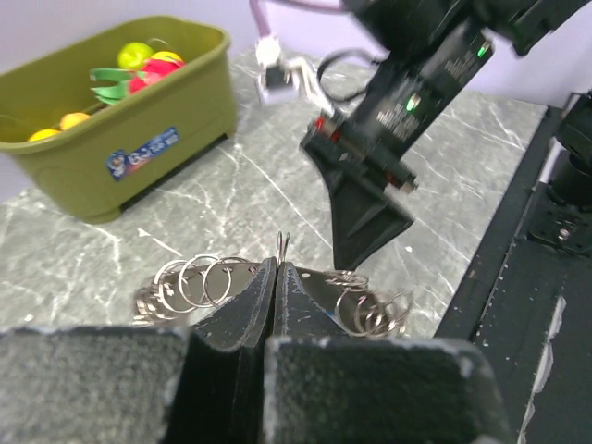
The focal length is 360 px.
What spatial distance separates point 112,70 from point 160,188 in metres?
0.200

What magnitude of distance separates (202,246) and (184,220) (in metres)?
0.064

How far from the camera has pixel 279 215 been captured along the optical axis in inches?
21.13

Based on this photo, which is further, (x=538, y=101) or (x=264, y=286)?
(x=538, y=101)

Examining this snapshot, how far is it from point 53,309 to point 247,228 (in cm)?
27.6

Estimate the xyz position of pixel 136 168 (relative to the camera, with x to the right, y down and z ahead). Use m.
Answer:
(-0.239, -0.084, 0.544)

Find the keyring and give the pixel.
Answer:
(194,277)

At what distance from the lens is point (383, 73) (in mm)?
285

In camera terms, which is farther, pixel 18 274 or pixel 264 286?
pixel 18 274

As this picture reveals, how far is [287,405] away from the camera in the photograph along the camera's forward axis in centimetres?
3.0

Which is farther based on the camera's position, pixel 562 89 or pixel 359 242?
pixel 562 89

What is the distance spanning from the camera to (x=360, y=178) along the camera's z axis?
0.257 metres

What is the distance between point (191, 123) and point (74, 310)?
0.322 m

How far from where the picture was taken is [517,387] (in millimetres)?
350

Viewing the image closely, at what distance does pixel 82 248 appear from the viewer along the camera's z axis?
1.758 feet

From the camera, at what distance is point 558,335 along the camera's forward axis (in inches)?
14.83

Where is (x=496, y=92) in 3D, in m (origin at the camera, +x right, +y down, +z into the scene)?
(0.411, -0.268, 0.731)

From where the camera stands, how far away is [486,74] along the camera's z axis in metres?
0.721
